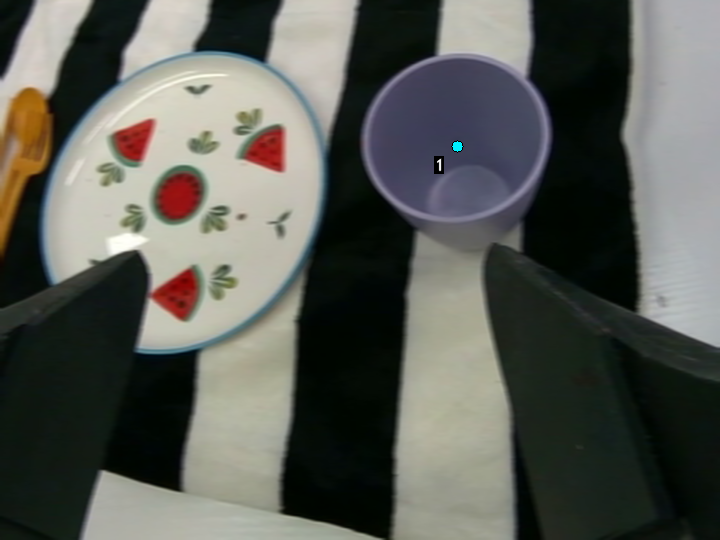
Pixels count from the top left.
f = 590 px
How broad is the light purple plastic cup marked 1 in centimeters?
7.9 cm
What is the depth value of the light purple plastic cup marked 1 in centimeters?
32.6 cm
